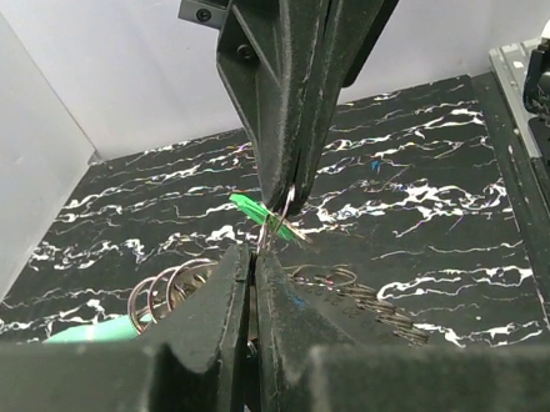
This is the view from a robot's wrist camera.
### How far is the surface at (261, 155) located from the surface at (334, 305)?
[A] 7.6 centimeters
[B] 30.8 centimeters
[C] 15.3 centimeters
[A]

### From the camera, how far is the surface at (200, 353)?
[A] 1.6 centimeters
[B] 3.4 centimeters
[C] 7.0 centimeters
[C]

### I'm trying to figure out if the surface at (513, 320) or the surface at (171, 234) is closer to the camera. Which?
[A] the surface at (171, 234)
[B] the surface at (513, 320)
[B]

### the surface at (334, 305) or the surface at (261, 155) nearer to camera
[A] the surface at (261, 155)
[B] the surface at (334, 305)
[B]

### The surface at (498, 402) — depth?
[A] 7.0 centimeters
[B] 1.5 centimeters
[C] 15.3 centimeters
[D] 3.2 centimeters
[D]

